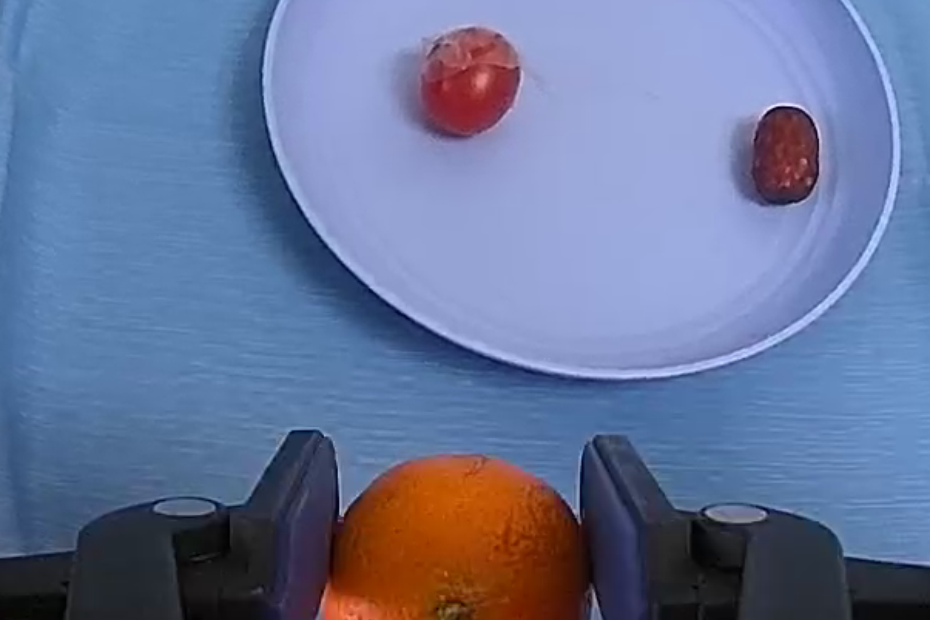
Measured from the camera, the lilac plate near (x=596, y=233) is 35.2 centimetres away.
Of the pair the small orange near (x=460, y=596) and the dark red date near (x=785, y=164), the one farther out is the dark red date.
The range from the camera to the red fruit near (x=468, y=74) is 35.0 centimetres.
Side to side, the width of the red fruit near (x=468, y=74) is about 3.0 centimetres.
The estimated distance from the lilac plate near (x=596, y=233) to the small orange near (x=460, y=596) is 22.5 centimetres.
